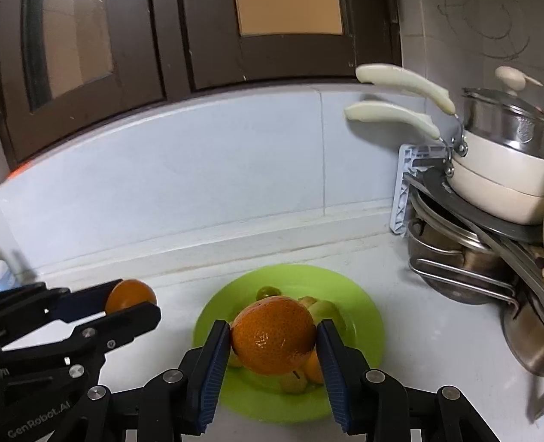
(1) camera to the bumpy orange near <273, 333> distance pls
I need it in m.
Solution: Close to 0.103 m.
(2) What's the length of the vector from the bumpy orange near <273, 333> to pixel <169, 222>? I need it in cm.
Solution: They're about 32.6 cm apart.
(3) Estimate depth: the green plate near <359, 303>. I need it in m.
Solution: About 0.298 m.
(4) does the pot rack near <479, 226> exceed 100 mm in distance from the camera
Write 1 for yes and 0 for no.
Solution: 1
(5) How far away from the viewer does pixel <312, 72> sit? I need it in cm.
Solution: About 36.9 cm.
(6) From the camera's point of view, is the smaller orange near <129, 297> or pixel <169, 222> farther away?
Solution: Pixel <169, 222> is the more distant one.
